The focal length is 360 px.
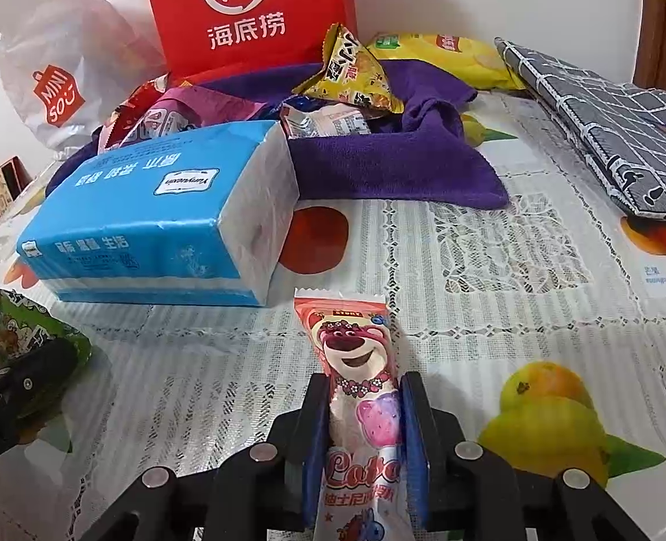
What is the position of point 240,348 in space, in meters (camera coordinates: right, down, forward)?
(-0.040, 0.033, 0.146)

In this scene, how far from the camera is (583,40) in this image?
1.142ft

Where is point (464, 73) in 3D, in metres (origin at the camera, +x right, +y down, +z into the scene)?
(0.137, -0.218, 0.326)

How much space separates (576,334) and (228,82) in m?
0.407

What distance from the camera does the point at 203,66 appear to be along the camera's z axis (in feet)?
1.177

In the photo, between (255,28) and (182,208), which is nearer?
(182,208)

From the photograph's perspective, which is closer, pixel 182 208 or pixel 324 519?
pixel 324 519

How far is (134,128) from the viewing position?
0.762ft

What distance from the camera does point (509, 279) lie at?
0.151m

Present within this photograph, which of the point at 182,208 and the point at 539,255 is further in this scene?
the point at 539,255

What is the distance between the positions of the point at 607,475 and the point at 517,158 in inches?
8.30

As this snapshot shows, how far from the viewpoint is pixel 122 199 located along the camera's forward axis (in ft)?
0.455

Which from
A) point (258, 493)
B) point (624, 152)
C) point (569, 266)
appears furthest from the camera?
point (624, 152)

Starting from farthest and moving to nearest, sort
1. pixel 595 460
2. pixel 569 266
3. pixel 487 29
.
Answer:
pixel 487 29 > pixel 569 266 > pixel 595 460

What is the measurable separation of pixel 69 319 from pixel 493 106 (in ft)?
1.262

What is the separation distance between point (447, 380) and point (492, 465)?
2.28 inches

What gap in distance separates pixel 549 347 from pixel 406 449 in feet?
0.260

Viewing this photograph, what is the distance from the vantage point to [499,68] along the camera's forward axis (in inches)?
12.60

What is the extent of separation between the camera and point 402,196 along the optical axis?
0.200 metres

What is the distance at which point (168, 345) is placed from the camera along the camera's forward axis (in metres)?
0.152

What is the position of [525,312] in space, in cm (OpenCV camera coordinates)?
(8.3, 1.8, 13.7)

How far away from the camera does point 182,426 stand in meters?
0.122
